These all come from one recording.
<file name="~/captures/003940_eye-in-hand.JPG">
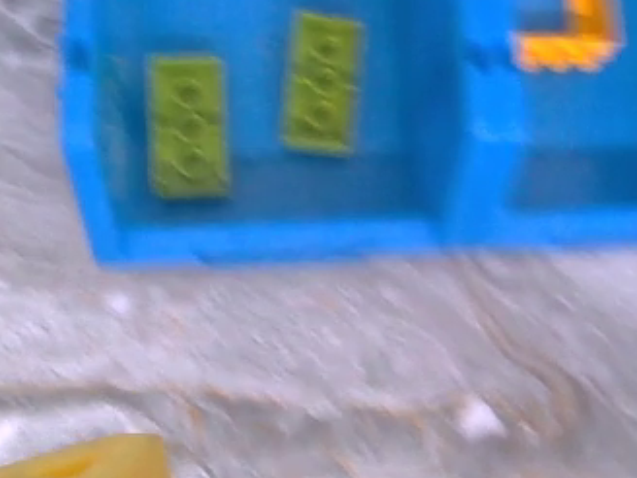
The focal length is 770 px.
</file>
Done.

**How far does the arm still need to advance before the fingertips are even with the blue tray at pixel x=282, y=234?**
Something like 8 in.

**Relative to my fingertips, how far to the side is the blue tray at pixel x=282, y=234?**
From here, 2 in left.

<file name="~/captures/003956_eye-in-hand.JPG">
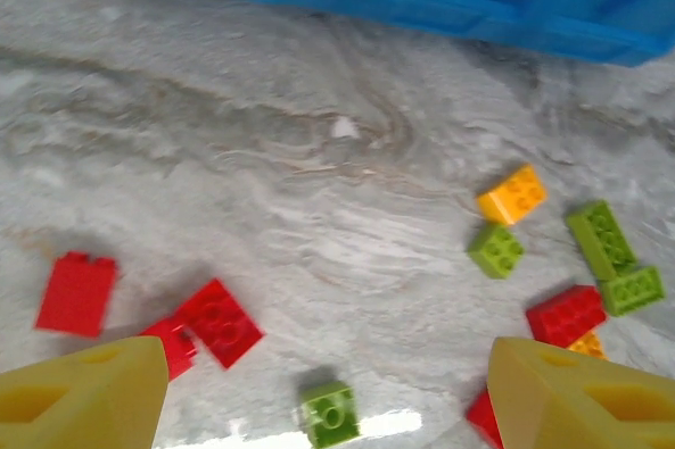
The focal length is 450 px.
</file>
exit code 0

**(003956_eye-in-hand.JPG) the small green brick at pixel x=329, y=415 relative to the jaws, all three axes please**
Estimate: 0 in right, 7 in down and 5 in forward.

